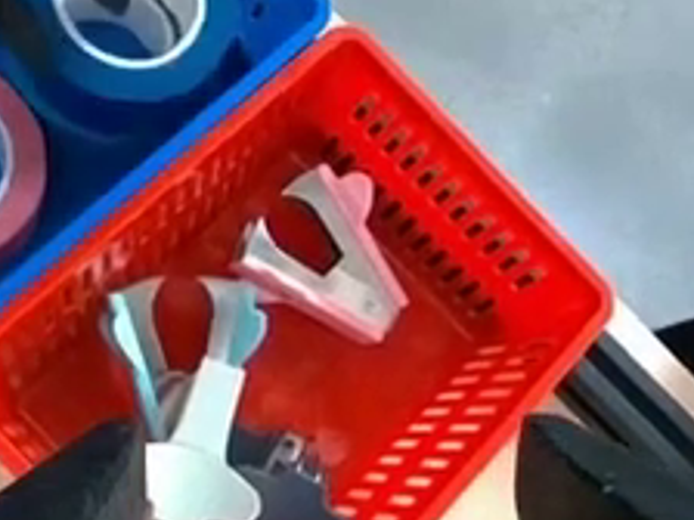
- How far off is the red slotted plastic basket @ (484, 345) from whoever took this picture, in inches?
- 12.8 in
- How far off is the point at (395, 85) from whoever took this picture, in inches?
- 11.3 in
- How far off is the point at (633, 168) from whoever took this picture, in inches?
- 54.4 in
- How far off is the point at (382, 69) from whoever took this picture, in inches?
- 11.2 in
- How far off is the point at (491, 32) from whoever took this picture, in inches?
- 54.0 in
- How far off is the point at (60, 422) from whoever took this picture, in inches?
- 11.1 in
